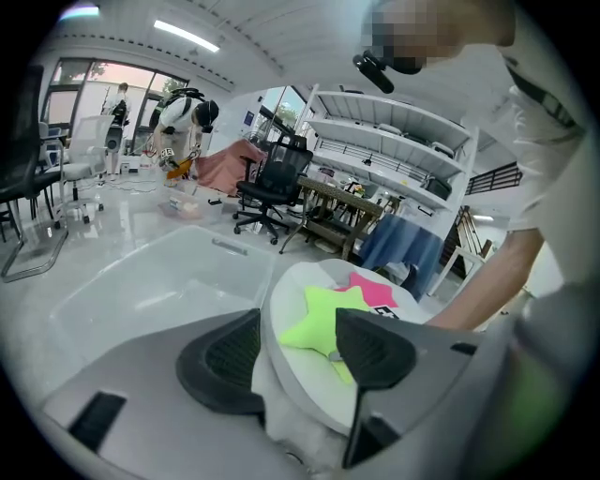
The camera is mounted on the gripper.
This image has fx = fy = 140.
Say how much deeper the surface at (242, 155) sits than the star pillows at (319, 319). 34.0 in.
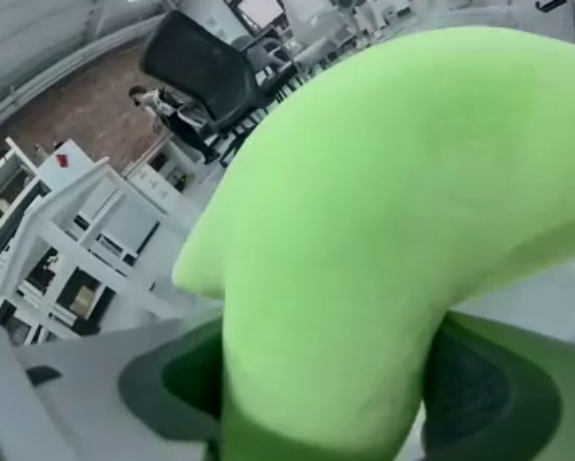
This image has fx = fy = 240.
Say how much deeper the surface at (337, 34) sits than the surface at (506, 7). 30.7 in.
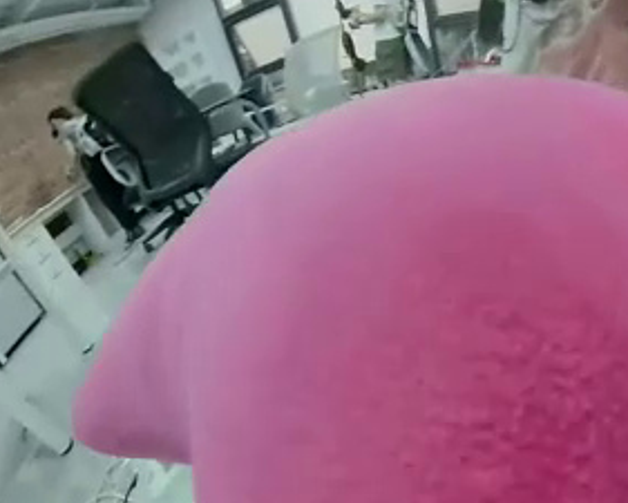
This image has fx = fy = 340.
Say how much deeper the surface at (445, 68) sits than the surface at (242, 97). 105.5 in.
